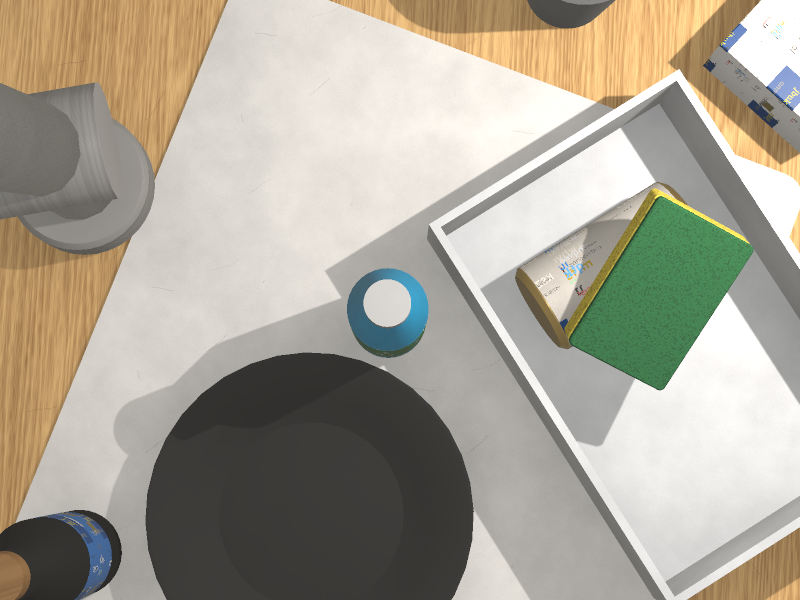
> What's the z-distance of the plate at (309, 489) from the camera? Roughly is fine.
111 centimeters.
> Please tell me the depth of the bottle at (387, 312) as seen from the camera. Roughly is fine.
99 centimeters.
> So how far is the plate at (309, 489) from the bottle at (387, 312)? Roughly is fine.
18 centimeters.
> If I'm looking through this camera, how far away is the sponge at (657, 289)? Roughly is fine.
104 centimeters.
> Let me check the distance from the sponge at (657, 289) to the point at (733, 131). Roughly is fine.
18 centimeters.
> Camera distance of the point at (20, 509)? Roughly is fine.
112 centimeters.
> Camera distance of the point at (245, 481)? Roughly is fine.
112 centimeters.
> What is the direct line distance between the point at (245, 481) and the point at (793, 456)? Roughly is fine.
39 centimeters.
